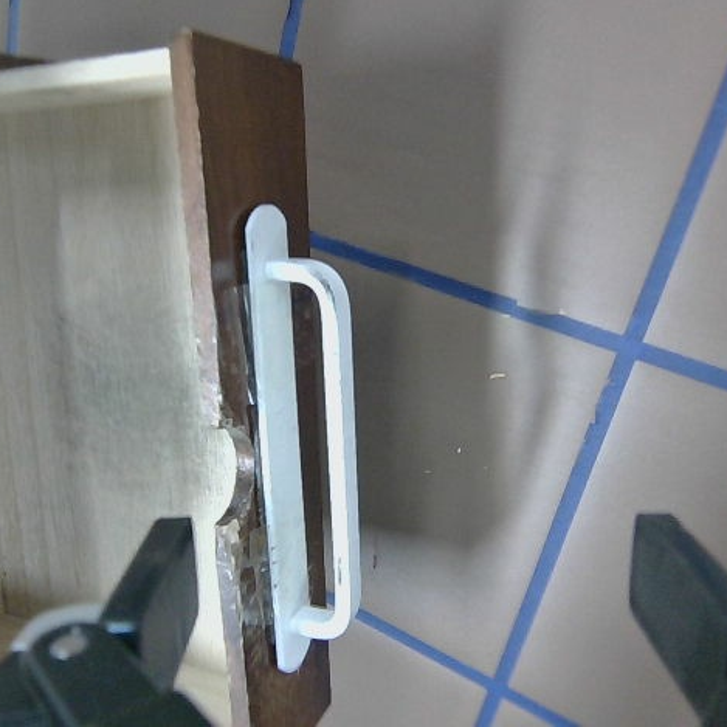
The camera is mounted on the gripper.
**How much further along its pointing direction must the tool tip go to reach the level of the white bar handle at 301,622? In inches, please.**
5.6 inches

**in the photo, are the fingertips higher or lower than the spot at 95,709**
higher

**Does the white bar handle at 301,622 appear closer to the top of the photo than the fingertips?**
no

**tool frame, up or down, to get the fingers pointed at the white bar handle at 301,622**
down

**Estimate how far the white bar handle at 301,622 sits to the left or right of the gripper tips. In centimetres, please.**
left 4.0 centimetres

